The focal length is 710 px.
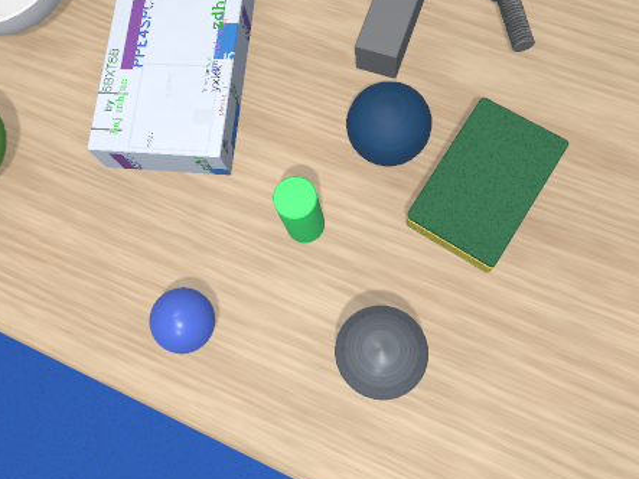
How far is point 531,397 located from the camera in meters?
0.456

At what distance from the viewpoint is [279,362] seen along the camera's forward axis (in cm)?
47.3

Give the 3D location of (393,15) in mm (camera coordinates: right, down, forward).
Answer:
(51, -155, 487)

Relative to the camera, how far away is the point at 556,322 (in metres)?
0.465

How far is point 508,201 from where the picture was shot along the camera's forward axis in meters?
0.459

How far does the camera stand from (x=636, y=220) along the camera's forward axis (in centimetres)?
47.6

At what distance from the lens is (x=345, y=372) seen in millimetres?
427

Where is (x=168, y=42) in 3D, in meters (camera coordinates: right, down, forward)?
(-0.108, -0.139, 0.491)

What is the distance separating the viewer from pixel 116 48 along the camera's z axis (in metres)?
0.493

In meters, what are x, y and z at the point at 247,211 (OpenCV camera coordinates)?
(-0.051, -0.020, 0.499)

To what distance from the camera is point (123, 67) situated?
489mm

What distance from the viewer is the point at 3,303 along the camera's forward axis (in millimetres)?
497

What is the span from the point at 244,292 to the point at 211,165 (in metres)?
0.090
